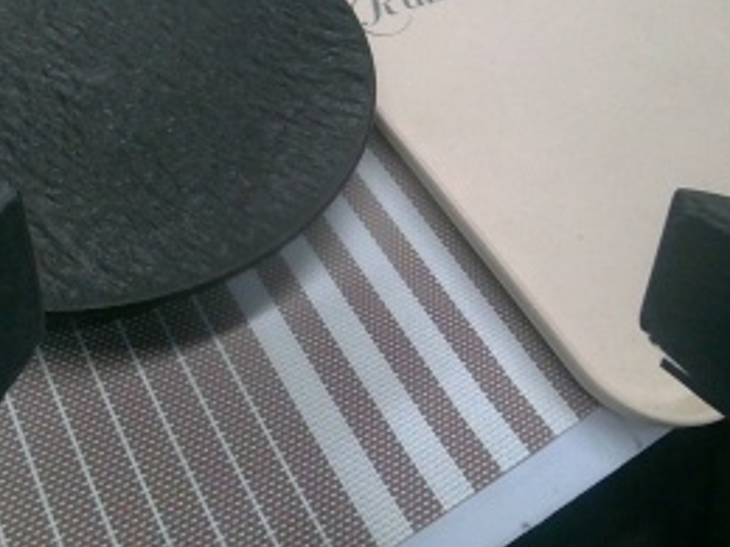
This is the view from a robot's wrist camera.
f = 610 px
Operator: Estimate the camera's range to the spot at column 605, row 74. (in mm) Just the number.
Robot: 288
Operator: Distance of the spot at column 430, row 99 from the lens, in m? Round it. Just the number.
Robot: 0.26
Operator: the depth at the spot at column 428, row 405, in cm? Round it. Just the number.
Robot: 20
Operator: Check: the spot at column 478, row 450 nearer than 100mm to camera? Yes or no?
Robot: no
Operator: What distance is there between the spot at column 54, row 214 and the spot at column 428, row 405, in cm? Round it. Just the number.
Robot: 14
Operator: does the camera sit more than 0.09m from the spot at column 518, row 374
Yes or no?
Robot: yes
